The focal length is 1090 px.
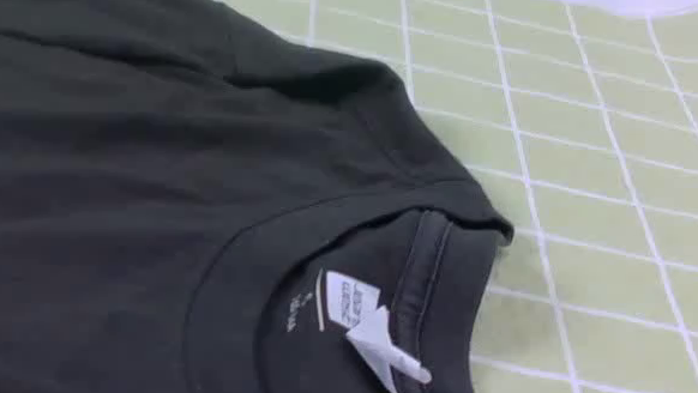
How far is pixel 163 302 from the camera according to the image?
12.00 inches

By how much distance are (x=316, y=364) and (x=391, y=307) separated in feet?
0.108

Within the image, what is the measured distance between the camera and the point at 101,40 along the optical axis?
422 mm

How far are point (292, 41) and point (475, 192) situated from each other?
138 millimetres

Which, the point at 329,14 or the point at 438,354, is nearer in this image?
the point at 438,354

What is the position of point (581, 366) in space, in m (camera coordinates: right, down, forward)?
(0.071, 0.052, 0.334)

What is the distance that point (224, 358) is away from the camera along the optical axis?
28.6cm

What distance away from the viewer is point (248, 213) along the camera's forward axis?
0.349m

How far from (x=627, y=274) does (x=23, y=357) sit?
20.6 cm

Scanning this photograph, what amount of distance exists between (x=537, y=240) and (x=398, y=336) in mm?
99

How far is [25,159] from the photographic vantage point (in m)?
0.357

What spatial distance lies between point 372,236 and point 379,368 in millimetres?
63

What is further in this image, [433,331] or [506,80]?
[506,80]

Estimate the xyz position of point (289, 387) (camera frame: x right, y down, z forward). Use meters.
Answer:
(-0.016, 0.051, 0.284)

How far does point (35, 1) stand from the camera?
17.25 inches

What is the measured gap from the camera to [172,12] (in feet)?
1.488

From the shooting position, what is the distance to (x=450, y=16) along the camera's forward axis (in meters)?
0.531

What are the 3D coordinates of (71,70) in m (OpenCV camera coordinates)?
(-0.104, -0.047, 0.406)

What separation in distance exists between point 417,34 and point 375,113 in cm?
10.2

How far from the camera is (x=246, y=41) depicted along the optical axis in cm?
44.1
